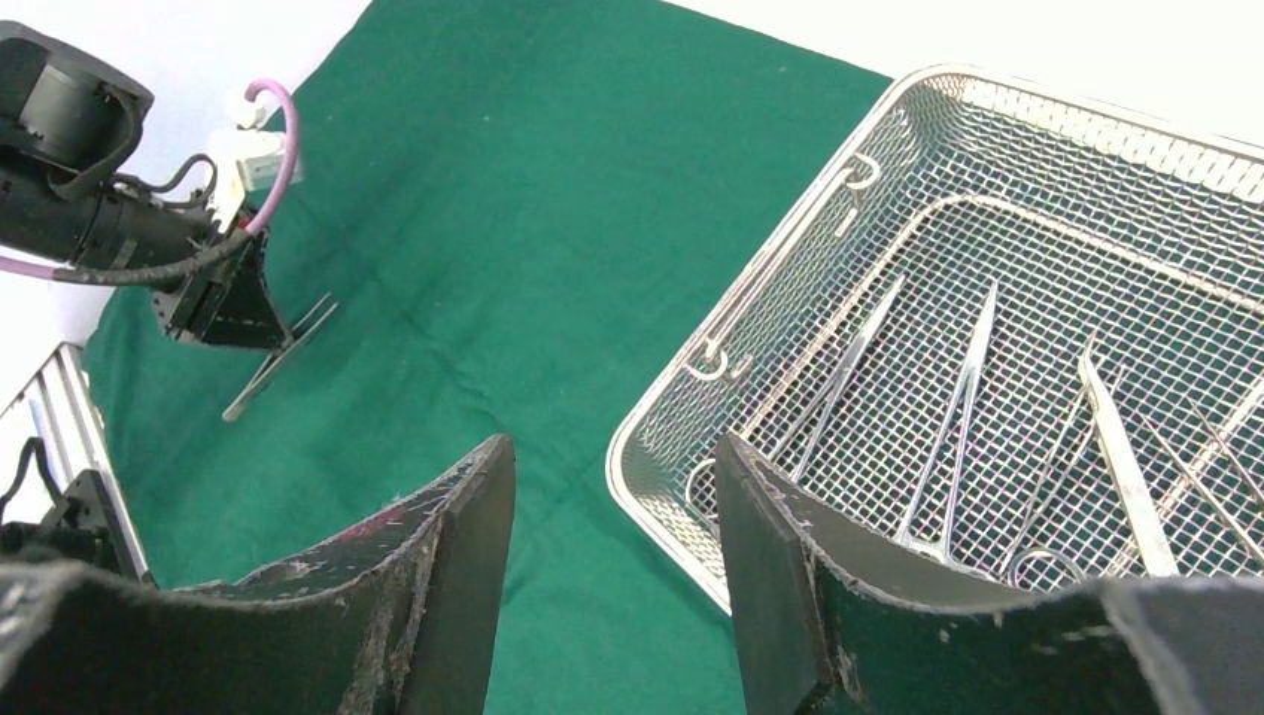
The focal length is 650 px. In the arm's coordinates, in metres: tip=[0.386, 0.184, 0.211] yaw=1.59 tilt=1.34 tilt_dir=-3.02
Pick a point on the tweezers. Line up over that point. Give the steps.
Tweezers: pixel (1108, 423)
Spot straight below the gripper: (781, 563)
Gap right in the image ≈ 0.143 m
Gap up in the image ≈ 0.045 m
Image right, in the arm's axes = (cos(yaw), sin(yaw)) = (cos(1.59), sin(1.59)) = (-0.019, 1.000)
Image up, in the arm's axes = (-sin(yaw), cos(yaw)) = (-1.000, -0.019)
Move = gap right · image right + gap up · image up = 0.143 · (-0.019, 1.000) + 0.045 · (-1.000, -0.019) = (-0.048, 0.142) m
New position = tip + move = (0.386, 0.184) + (-0.048, 0.142) = (0.338, 0.326) m
Length of the move = √((-0.048)² + 0.142²) = 0.150 m
Lined up before the move (within 0.02 m)? 0.150 ≥ 0.02, so no
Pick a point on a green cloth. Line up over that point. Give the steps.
Green cloth: pixel (568, 149)
Spot straight below the gripper: (781, 563)
Gap right in the image ≈ -0.124 m
Gap up in the image ≈ 0.297 m
Image right, in the arm's axes = (cos(yaw), sin(yaw)) = (cos(1.59), sin(1.59)) = (-0.019, 1.000)
Image up, in the arm's axes = (-sin(yaw), cos(yaw)) = (-1.000, -0.019)
Move = gap right · image right + gap up · image up = -0.124 · (-0.019, 1.000) + 0.297 · (-1.000, -0.019) = (-0.295, -0.130) m
New position = tip + move = (0.386, 0.184) + (-0.295, -0.130) = (0.091, 0.054) m
Length of the move = √((-0.295)² + (-0.130)²) = 0.322 m
Lined up before the move (within 0.02 m)? 0.322 ≥ 0.02, so no
